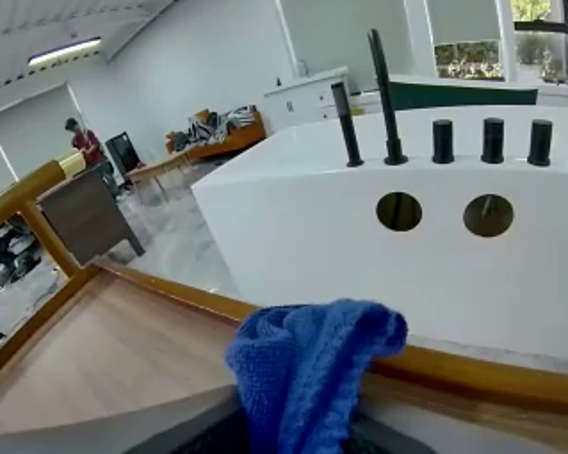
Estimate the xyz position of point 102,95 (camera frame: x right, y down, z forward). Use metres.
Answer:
(-3.580, -2.695, 4.594)

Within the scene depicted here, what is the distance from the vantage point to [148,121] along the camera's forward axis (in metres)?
5.099

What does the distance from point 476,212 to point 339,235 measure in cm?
35.3

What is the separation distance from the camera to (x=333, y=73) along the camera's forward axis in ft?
9.554

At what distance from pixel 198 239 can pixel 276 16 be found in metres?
3.114

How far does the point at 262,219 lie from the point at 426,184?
496mm

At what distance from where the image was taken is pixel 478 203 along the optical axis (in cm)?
50.8

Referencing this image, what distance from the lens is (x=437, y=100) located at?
1.695 meters

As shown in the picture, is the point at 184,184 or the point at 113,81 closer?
the point at 184,184

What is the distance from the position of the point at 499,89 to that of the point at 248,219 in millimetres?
1909

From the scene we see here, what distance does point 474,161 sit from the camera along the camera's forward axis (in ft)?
1.627

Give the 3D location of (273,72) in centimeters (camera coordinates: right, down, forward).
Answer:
(-15.1, -217.3, 356.1)

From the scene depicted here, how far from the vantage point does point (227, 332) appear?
15.2 cm

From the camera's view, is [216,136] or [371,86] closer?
[371,86]

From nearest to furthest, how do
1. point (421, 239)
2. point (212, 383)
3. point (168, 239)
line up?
point (212, 383)
point (421, 239)
point (168, 239)

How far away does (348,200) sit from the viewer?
0.670m

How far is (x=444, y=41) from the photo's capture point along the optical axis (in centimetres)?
255.8
